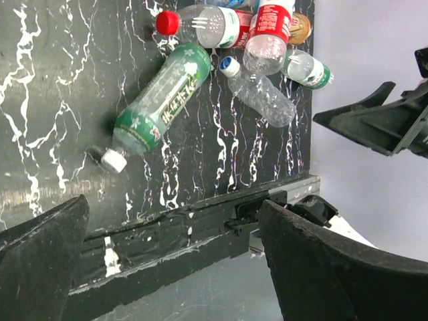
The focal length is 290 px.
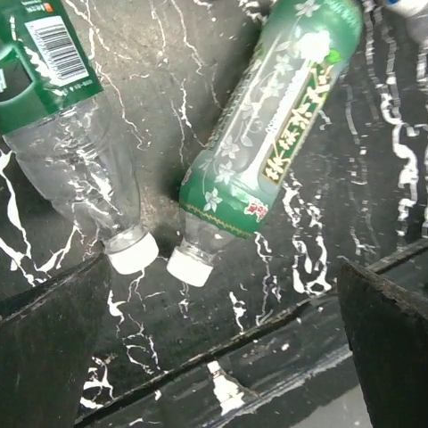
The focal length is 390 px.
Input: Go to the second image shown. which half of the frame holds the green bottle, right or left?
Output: right
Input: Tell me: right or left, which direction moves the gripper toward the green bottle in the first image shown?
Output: left
